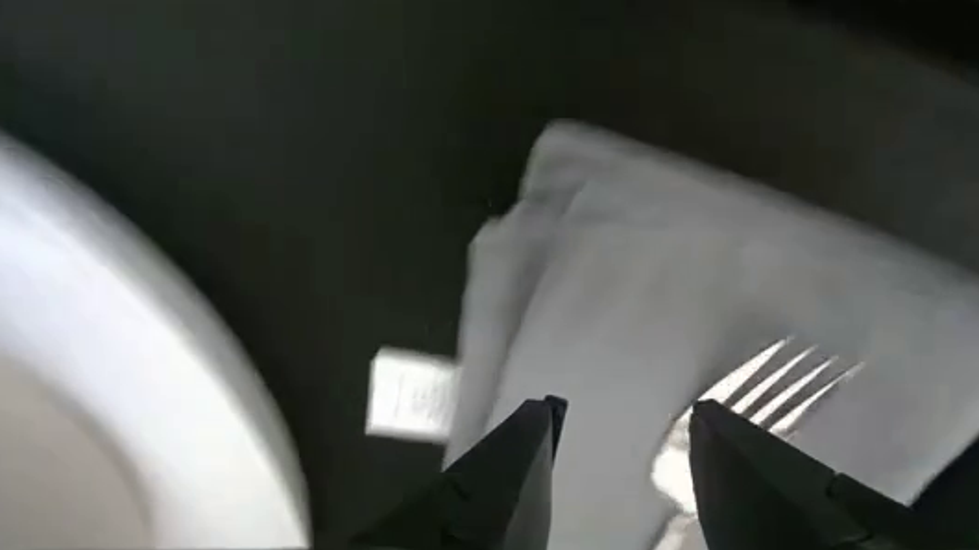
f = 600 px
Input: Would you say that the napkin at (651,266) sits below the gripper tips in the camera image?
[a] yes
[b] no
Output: [b]
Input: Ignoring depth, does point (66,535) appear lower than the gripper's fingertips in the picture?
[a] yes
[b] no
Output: [a]
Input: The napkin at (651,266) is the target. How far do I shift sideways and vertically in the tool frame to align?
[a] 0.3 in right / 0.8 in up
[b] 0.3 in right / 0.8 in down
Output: [a]
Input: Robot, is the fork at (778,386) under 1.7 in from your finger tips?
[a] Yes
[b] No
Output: [b]
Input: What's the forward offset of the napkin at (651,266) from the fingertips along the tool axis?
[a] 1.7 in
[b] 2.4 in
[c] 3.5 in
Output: [a]
